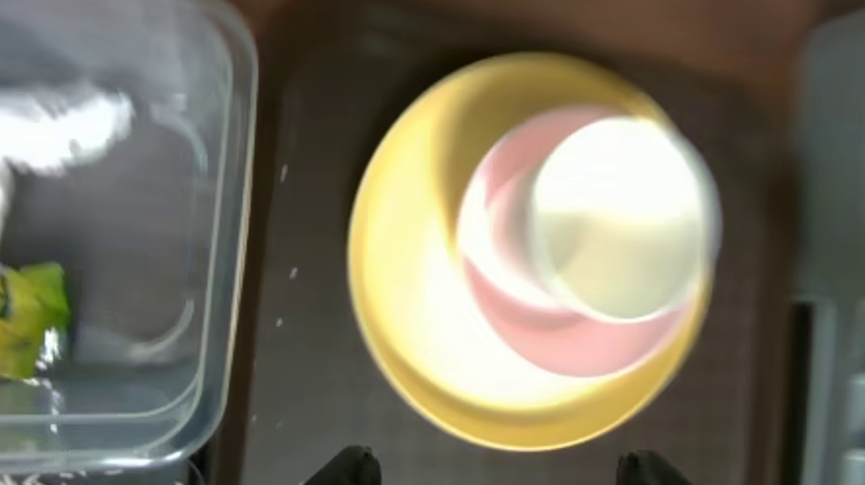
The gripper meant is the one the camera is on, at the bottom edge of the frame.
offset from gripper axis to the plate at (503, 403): 3mm to the right, 130mm down
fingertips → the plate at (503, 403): 220mm
